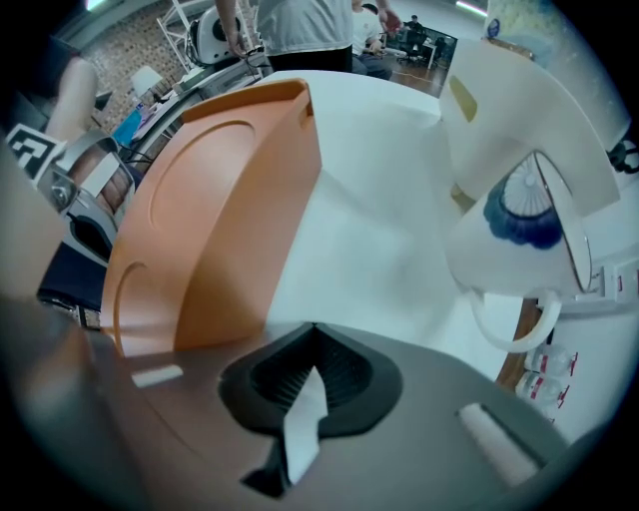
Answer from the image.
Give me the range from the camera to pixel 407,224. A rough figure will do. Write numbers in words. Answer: Twelve centimetres
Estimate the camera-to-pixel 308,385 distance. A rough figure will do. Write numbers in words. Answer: Ten centimetres
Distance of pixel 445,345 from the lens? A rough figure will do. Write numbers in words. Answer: Nine centimetres
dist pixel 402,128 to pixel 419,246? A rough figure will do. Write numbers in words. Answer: Sixteen centimetres
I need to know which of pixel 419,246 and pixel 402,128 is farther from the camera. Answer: Pixel 402,128
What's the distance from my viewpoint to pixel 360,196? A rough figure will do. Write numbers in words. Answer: Thirteen centimetres
